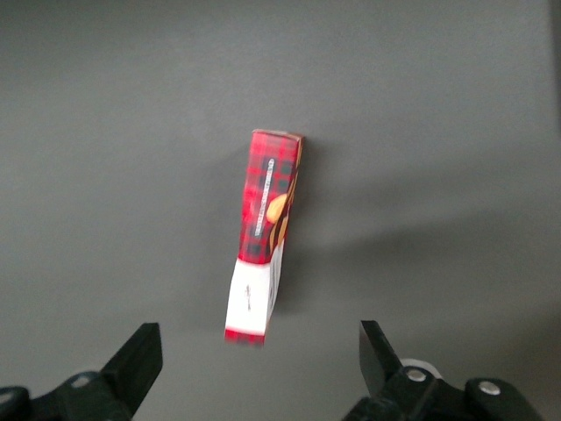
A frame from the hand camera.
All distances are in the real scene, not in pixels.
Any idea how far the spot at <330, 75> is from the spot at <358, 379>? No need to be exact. 382 mm
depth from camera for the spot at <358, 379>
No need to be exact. 451 mm
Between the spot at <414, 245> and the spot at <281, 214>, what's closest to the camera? The spot at <281, 214>
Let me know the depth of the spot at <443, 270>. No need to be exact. 407 mm
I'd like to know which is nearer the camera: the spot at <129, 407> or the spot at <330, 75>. The spot at <129, 407>
